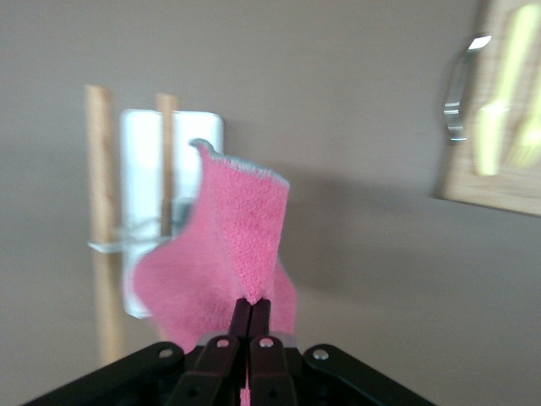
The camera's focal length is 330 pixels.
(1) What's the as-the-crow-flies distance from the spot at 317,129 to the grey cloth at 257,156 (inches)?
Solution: not visible
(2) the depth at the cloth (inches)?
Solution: 6.4
